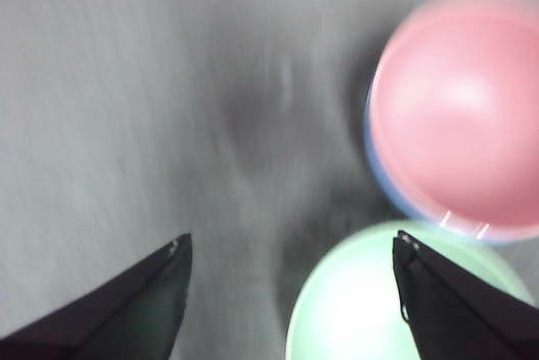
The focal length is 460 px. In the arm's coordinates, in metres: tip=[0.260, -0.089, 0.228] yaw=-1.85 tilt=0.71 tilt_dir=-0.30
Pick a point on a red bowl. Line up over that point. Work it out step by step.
Red bowl: pixel (487, 107)
Where the gripper would land: (291, 293)
Offset right in the image ≈ 0.155 m
Offset up in the image ≈ 0.138 m
Image right, in the arm's axes = (cos(yaw), sin(yaw)) = (cos(-1.85), sin(-1.85)) = (-0.276, -0.961)
Image up, in the arm's axes = (-sin(yaw), cos(yaw)) = (0.961, -0.276)
Move = offset right × image right + offset up × image up = 0.155 × (-0.276, -0.961) + 0.138 × (0.961, -0.276) = (0.090, -0.187) m
Goal = tip + move = (0.260, -0.089) + (0.090, -0.187) = (0.350, -0.276) m
Distance to move = √(0.090² + (-0.187)²) = 0.208 m
Lined up to begin with (within 0.02 m)? 0.208 ≥ 0.02, so no
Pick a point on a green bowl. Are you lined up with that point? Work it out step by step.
Green bowl: pixel (350, 344)
Where the gripper would land: (291, 293)
Offset right in the image ≈ 0.041 m
Offset up in the image ≈ -0.034 m
Image right, in the arm's axes = (cos(yaw), sin(yaw)) = (cos(-1.85), sin(-1.85)) = (-0.276, -0.961)
Image up, in the arm's axes = (-sin(yaw), cos(yaw)) = (0.961, -0.276)
Move = offset right × image right + offset up × image up = 0.041 × (-0.276, -0.961) + (-0.034) × (0.961, -0.276) = (-0.044, -0.030) m
Goal = tip + move = (0.260, -0.089) + (-0.044, -0.030) = (0.216, -0.119) m
Distance to move = √((-0.044)² + (-0.030)²) = 0.053 m
Lined up (within 0.02 m)? 0.053 ≥ 0.02, so no
